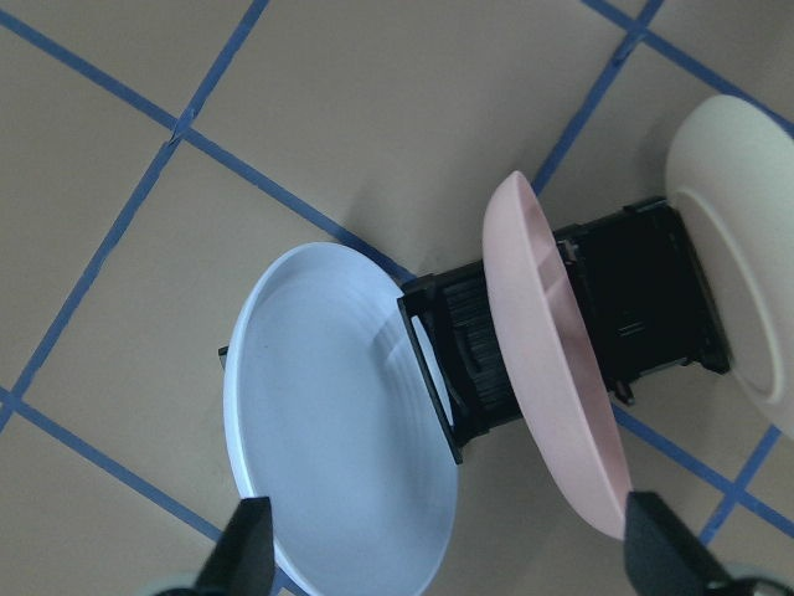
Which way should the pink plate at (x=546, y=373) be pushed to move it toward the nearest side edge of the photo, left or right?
right
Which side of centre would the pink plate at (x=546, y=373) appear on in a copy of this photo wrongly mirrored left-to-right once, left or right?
left
